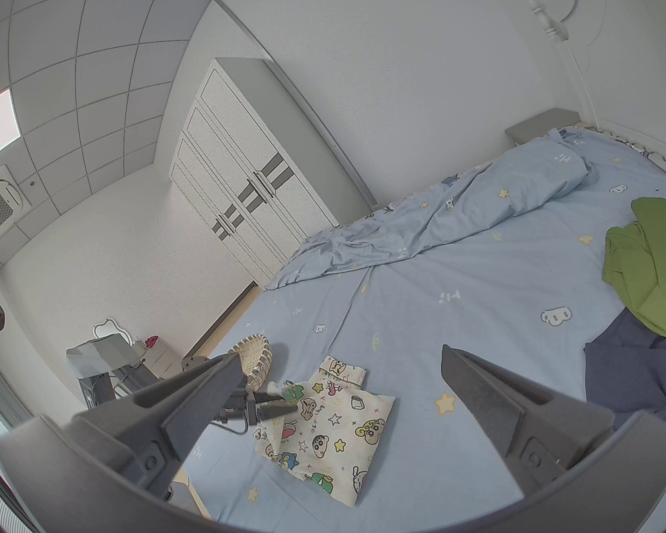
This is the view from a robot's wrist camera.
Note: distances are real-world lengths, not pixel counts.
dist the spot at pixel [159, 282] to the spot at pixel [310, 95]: 338 cm
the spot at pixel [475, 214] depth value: 56 cm
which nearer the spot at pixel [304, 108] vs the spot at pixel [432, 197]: the spot at pixel [432, 197]
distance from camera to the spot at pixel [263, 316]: 109 cm
